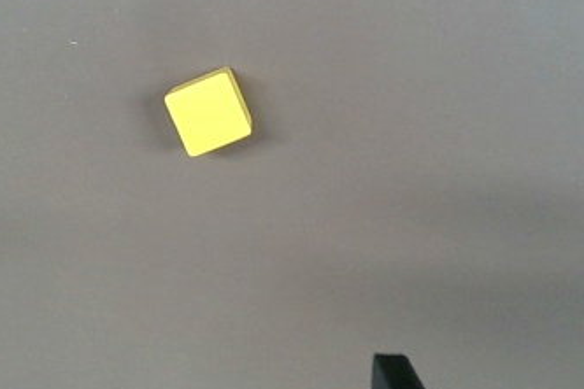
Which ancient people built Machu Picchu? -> The Inca built Machu Picchu in the 15th century.
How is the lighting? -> Dim, with soft shadows
Find: distance between gripper tips and the block near (211,113). (Unit: cm) -> About 33.3 cm straight-line.
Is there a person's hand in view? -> No, no hand is visible
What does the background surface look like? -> It is a mostly plain grey surface with faint, soft shading.
